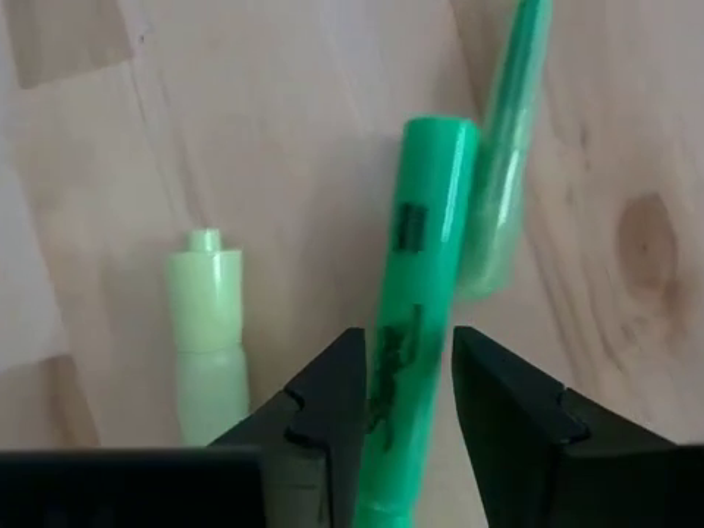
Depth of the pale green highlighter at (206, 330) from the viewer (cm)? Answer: 10.9
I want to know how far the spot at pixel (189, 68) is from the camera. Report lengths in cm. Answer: 12.4
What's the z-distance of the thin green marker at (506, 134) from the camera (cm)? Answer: 11.5
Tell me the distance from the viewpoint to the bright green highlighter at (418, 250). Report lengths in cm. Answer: 10.7
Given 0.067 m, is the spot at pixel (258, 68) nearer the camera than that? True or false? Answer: false
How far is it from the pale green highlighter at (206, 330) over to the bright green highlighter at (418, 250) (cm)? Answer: 5.2
